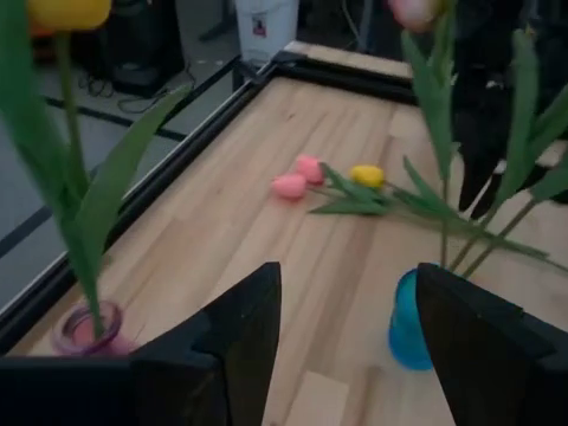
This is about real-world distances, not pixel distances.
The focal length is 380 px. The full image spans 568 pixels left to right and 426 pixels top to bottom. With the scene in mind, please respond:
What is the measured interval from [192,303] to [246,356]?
344 millimetres

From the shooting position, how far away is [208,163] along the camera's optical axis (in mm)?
563

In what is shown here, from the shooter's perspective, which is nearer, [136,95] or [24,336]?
[24,336]

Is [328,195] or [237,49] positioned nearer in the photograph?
[328,195]

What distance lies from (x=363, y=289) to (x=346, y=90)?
0.46 metres

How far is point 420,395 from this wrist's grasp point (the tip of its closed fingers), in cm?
28.1

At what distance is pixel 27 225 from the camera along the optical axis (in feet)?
5.42

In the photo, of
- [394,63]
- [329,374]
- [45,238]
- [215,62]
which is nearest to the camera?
[329,374]

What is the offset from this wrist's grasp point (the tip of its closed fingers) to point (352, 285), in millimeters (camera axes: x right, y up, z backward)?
(54, -59, -303)

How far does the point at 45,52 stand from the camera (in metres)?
2.59

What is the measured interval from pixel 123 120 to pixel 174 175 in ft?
6.21

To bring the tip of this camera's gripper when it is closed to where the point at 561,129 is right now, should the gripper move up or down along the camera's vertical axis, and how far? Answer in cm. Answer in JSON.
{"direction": "up", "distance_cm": 7.1}

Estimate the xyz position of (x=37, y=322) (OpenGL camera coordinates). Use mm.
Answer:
(-232, -104, -382)

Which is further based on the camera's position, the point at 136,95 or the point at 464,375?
the point at 136,95

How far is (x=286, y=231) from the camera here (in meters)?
0.47

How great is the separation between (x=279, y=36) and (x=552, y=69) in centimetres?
247.7

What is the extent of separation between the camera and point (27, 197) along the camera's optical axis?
1774 mm

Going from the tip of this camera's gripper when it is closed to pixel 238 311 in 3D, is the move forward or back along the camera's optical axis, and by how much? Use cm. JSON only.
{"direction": "back", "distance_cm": 3.3}

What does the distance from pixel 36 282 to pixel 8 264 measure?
4.496 ft

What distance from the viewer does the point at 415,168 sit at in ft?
1.84

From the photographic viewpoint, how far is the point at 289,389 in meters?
0.33

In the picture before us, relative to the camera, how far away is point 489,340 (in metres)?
0.07

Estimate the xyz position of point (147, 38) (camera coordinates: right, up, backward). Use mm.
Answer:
(-763, 982, -2233)

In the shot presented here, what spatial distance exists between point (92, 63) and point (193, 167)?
7.728 ft

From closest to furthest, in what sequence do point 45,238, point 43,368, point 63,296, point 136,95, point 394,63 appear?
1. point 43,368
2. point 63,296
3. point 394,63
4. point 45,238
5. point 136,95

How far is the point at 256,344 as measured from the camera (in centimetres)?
7.6

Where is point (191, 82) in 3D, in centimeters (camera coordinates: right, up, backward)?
(-59.0, 83.9, -252.6)
